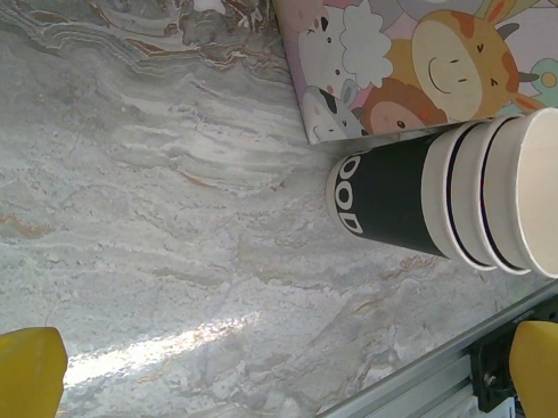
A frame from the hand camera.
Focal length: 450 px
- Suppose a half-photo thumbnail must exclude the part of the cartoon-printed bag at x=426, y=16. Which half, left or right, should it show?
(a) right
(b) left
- b
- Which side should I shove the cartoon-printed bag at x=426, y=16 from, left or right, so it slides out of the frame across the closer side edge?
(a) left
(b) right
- a
